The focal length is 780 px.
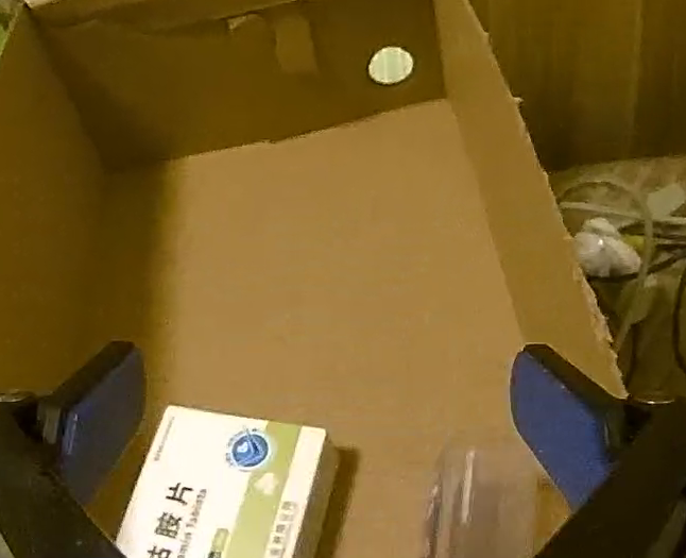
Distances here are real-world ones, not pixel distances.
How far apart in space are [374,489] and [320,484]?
0.028 m

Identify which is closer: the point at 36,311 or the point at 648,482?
the point at 648,482

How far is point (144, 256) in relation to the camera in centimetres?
41.5

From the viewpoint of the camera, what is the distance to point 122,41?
1.270 ft

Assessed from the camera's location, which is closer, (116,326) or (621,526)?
(621,526)

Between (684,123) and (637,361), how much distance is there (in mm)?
396

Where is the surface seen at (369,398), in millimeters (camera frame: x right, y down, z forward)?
(11, 52, 346)

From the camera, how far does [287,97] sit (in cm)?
42.9

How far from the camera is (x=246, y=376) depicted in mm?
363

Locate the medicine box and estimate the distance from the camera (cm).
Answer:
(236,496), 29.7 cm

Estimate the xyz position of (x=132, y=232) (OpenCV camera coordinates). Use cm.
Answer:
(-11.5, -2.4, 42.6)

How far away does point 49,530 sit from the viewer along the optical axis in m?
0.068

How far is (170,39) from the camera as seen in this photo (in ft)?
1.279

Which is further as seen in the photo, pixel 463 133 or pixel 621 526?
pixel 463 133

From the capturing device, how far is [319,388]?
0.354 meters

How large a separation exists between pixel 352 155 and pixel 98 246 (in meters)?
0.148

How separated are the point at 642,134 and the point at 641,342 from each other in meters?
0.353

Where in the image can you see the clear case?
[475, 496]

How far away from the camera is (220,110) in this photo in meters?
0.430
